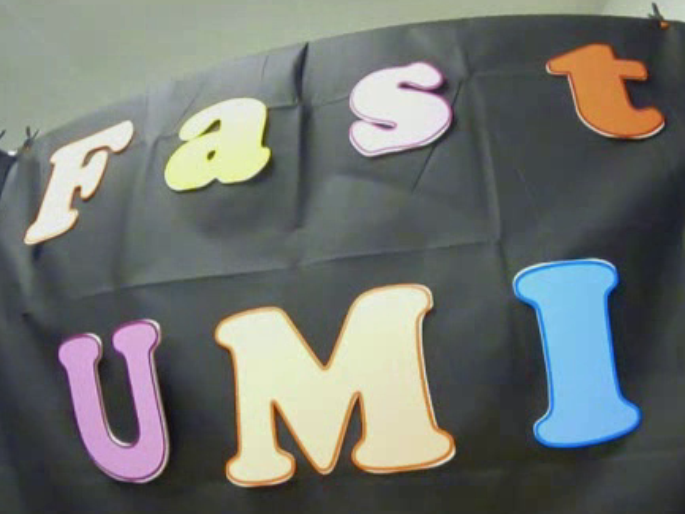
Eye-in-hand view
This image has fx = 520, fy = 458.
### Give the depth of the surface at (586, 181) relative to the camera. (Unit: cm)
Roughly 81 centimetres from the viewpoint.

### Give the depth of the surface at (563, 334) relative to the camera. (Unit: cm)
Roughly 71 centimetres from the viewpoint.

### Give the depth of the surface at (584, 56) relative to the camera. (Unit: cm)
Roughly 92 centimetres from the viewpoint.

